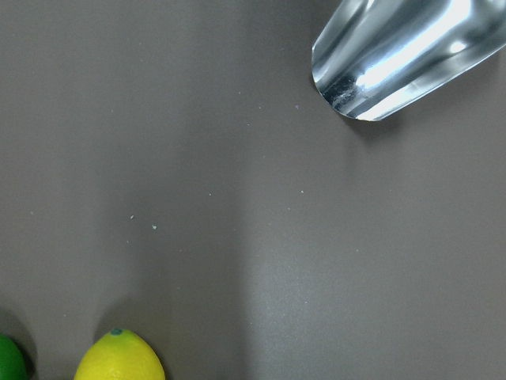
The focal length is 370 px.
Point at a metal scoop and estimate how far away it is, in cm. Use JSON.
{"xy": [383, 53], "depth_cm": 24.8}
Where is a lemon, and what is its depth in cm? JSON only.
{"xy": [120, 356], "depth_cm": 25.8}
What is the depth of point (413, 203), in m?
0.277
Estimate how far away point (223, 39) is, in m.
0.273
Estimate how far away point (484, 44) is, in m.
0.236
